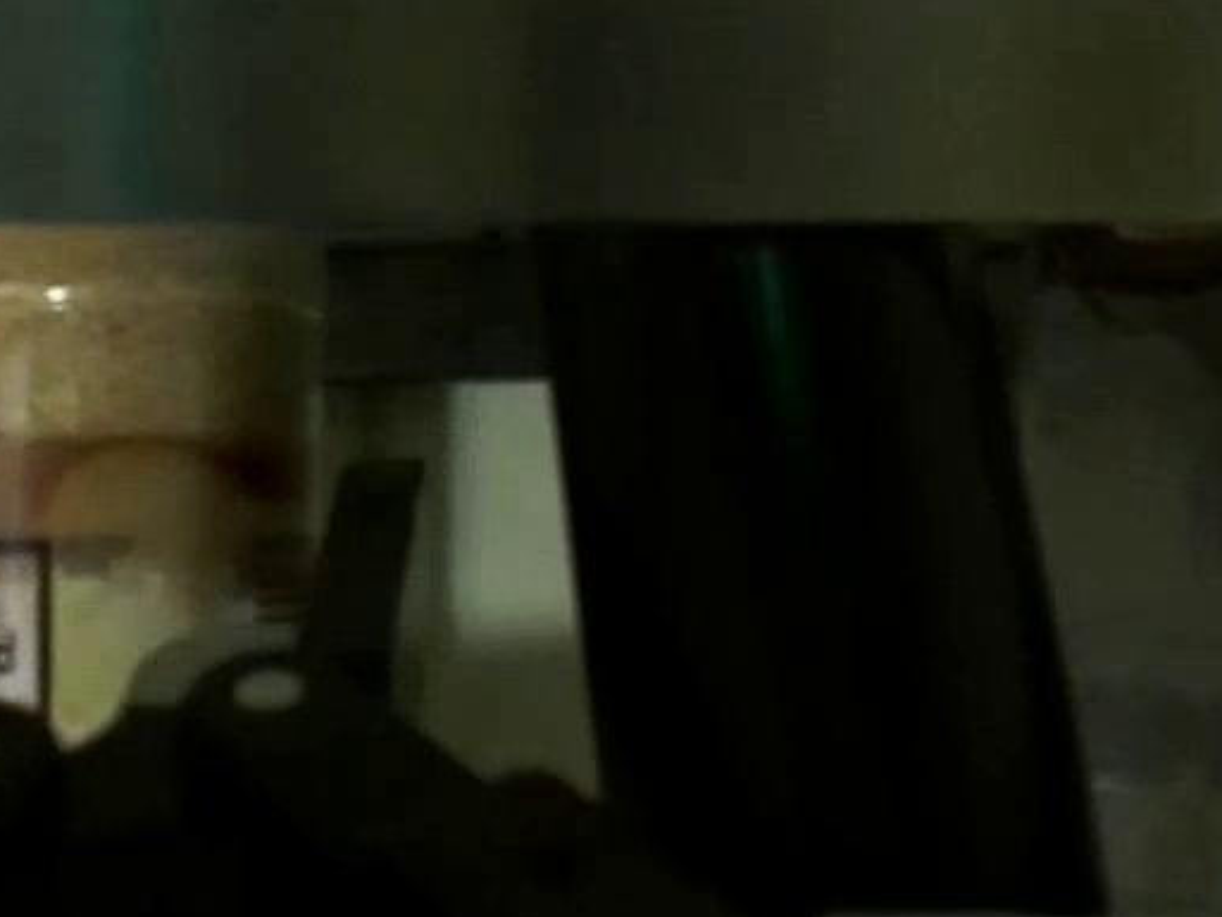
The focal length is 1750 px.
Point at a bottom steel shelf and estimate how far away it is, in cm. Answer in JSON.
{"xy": [522, 65], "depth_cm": 13.4}
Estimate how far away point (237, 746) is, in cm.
11.0
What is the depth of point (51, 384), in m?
0.16
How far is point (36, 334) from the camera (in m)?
0.16
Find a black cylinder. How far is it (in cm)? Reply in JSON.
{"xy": [815, 579], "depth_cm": 13.6}
